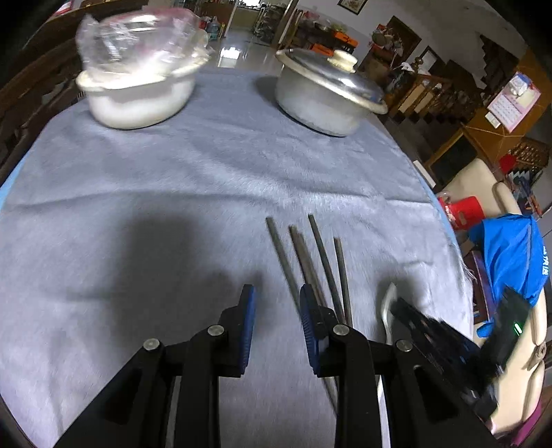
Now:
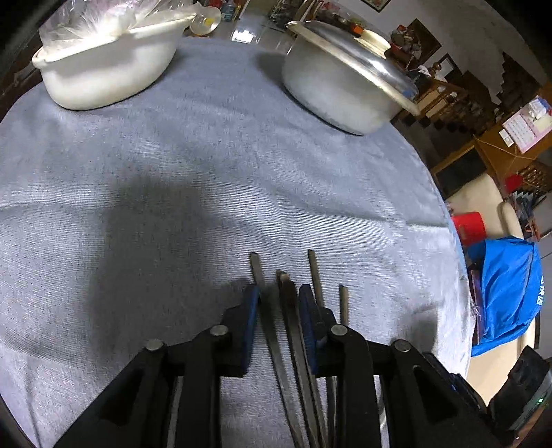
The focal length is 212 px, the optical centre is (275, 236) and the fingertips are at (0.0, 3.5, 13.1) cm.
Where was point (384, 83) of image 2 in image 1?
[353, 95]
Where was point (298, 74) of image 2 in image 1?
[288, 94]
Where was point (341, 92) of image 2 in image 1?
[321, 106]
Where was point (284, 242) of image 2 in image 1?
[292, 209]
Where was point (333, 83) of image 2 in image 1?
[315, 100]
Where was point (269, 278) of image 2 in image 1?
[283, 231]
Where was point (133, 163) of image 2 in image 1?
[183, 166]
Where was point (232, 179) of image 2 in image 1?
[253, 173]
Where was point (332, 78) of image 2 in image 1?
[313, 96]
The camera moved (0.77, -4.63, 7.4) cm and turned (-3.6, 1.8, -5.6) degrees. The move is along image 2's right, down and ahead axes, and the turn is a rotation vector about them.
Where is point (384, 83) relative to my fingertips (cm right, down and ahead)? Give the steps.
Match in image 1: (353, 95)
Lens distortion: too large to triangulate
Estimated depth ≈ 17.2 cm
Right of the camera ≈ 12.6 cm
Down from the camera ≈ -17.6 cm
Offset = (right, down, depth) − fingertips = (12.6, -17.6, 17.2) − (0.0, 3.5, 13.1) = (12.6, -21.1, 4.1) cm
Is that point where the fingertips would close? no
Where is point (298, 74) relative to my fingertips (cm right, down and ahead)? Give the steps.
Match in image 1: (288, 94)
Lens distortion: too large to triangulate
Estimated depth ≈ 20.9 cm
Right of the camera ≈ 2.8 cm
Down from the camera ≈ -20.5 cm
Offset = (right, down, depth) − fingertips = (2.8, -20.5, 20.9) − (0.0, 3.5, 13.1) = (2.8, -24.0, 7.8) cm
Is that point where the fingertips would close? no
